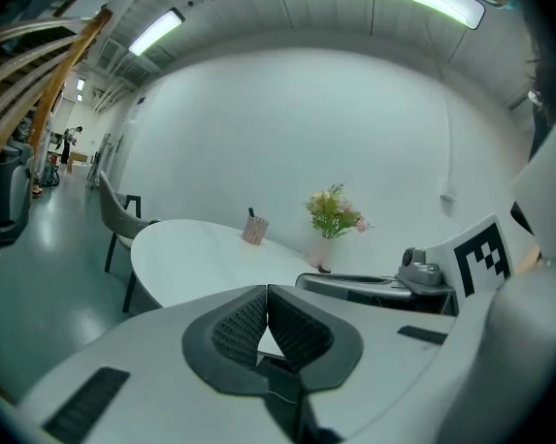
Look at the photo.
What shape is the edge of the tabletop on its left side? Rounded
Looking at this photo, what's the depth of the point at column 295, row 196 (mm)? 749mm
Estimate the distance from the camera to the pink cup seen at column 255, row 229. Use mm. 585mm
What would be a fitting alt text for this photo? A wide-angle view past a dark-fingered gripper toward a table with flowers and a pen holder.
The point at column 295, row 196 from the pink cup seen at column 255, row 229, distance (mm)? 293mm
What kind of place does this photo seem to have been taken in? It is an indoor room with pale walls, a smooth greenish floor and bright ceiling lights.
